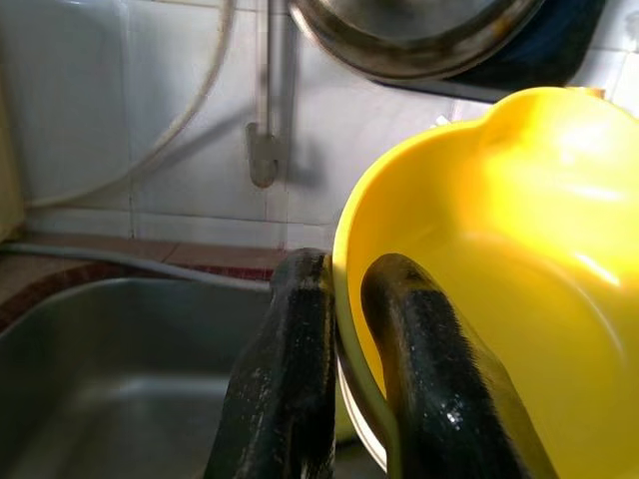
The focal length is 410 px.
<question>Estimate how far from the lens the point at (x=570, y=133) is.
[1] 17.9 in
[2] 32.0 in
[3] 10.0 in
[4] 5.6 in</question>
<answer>[4]</answer>
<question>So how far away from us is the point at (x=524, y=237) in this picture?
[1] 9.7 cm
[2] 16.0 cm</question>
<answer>[2]</answer>
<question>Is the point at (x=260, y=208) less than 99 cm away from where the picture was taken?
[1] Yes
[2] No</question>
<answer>[1]</answer>
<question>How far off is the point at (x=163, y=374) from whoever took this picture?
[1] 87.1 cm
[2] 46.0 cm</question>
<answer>[2]</answer>
